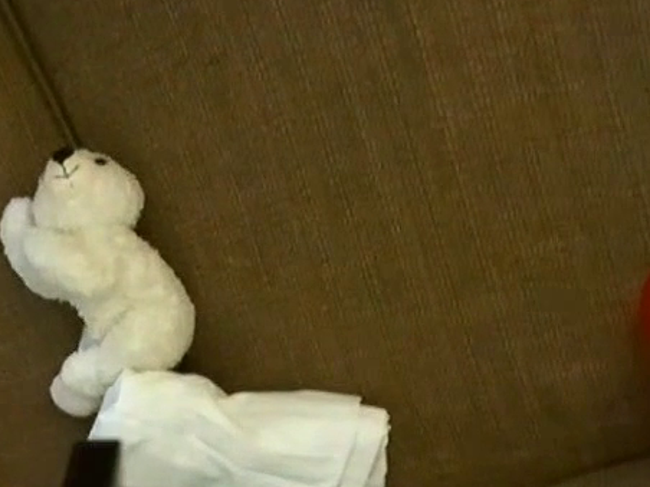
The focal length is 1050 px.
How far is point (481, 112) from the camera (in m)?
0.635
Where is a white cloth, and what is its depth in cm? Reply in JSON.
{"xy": [262, 464], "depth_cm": 71.2}
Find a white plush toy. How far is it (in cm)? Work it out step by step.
Position in the image: (76, 252)
Edge pixels: (43, 171), (130, 368)
Size in pixels = √((130 − 43)² + (368 − 171)²) = 215 px
Real size ≈ 14.4 cm
Distance from the camera = focal length × real size / size in pixels = 1050 × 14.4 / 215 = 70.3 cm
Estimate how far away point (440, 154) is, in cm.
65.1
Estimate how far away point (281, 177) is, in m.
0.685
